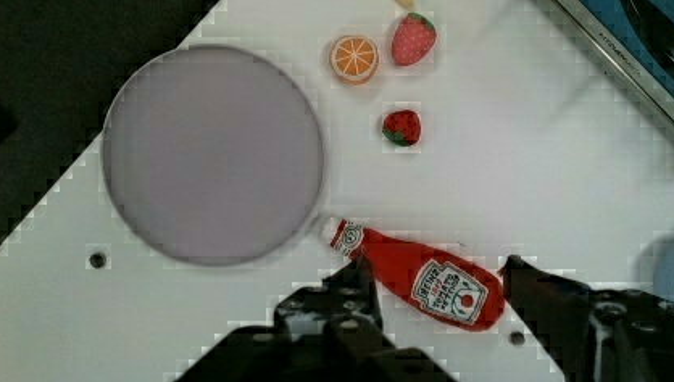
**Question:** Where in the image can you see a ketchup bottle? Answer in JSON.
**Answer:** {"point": [423, 278]}

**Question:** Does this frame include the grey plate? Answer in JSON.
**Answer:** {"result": true}

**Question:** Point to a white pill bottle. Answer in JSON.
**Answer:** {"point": null}

